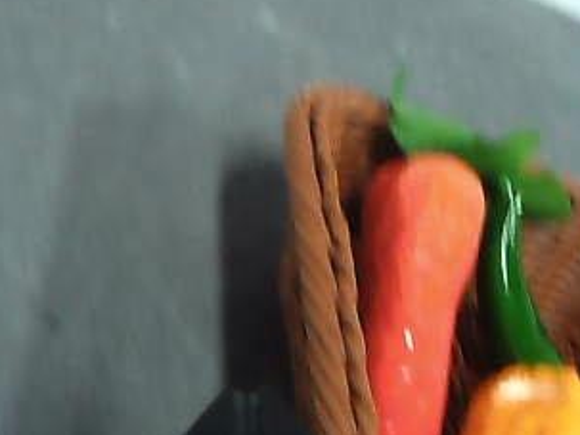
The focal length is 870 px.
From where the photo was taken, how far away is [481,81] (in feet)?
1.950

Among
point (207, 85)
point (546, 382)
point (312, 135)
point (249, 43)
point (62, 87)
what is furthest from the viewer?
point (249, 43)

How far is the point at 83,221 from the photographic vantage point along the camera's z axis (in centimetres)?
30.5

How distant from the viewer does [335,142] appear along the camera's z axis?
0.307m

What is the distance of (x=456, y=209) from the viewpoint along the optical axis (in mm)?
290

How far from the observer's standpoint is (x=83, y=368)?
10.16 inches

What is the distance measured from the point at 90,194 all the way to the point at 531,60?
45.9 centimetres

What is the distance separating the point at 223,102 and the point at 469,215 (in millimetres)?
158

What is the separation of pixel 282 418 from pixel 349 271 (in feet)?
0.419

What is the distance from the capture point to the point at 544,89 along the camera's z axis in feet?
2.105

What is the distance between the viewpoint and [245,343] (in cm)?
29.9

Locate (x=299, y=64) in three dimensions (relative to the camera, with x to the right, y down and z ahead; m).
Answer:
(0.005, -0.085, 0.479)

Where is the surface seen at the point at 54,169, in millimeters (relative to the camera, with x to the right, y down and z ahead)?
(-87, -18, 318)

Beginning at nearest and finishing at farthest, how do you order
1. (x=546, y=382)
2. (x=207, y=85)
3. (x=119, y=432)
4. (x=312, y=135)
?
1. (x=119, y=432)
2. (x=546, y=382)
3. (x=312, y=135)
4. (x=207, y=85)

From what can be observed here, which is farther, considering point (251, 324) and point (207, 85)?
point (207, 85)

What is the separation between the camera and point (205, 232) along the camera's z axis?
333 mm

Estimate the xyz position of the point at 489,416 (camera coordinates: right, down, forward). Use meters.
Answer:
(0.059, 0.059, 0.264)

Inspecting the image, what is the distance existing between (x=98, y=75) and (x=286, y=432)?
0.291m

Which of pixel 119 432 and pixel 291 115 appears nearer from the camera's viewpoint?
pixel 119 432

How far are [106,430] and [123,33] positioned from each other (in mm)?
224

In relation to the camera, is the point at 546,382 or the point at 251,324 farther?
the point at 251,324

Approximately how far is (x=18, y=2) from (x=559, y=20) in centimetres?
56.7

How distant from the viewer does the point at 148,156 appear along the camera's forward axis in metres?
0.351
